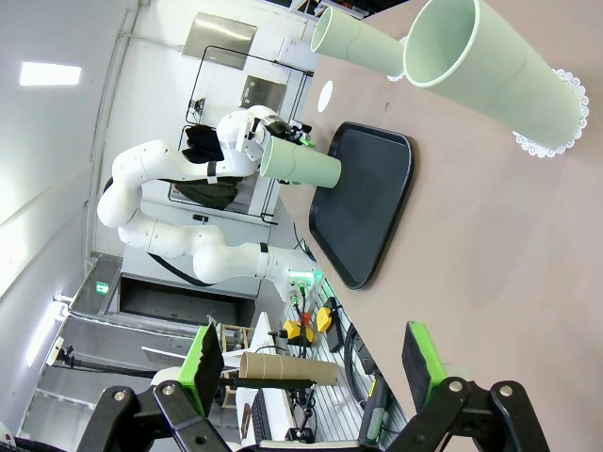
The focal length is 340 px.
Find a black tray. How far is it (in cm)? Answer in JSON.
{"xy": [354, 214], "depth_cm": 62.2}
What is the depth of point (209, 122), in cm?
399.5
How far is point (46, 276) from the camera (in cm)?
270.7
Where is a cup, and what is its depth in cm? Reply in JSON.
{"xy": [292, 162], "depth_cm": 66.8}
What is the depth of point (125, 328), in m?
3.410
